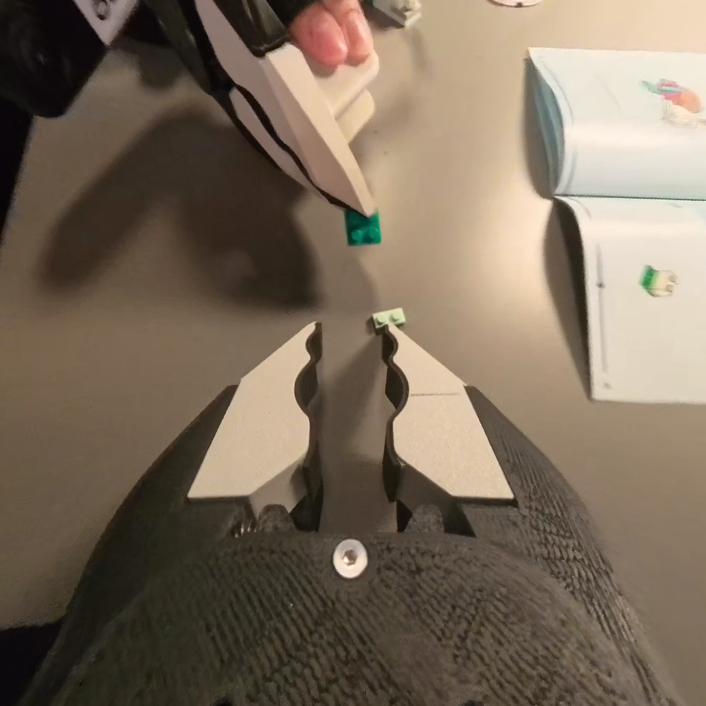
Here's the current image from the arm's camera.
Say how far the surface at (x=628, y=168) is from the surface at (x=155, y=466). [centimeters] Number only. 26.6
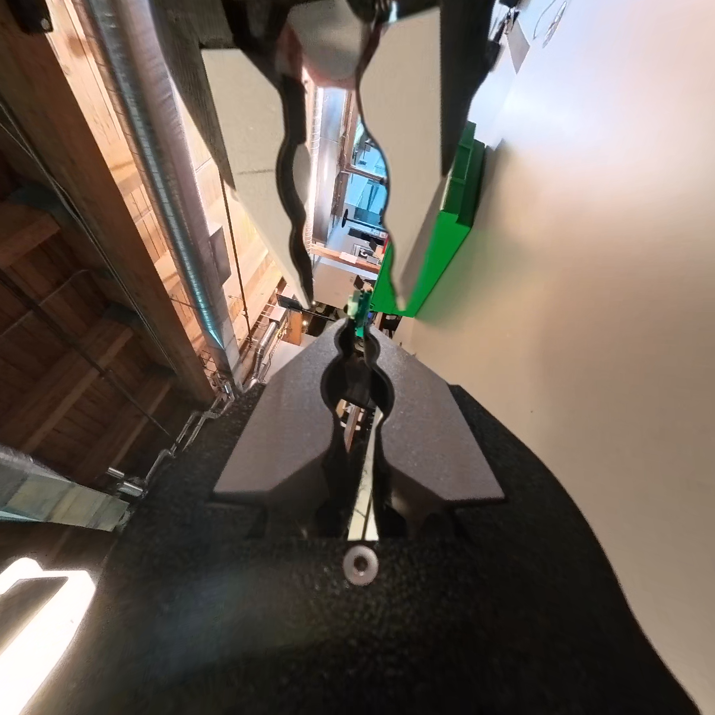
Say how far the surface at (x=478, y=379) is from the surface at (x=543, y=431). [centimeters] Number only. 9.7
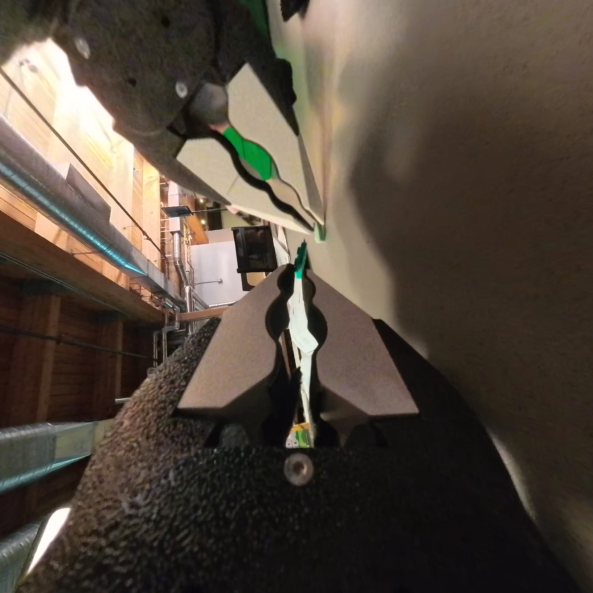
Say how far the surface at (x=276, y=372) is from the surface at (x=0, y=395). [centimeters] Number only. 378.8
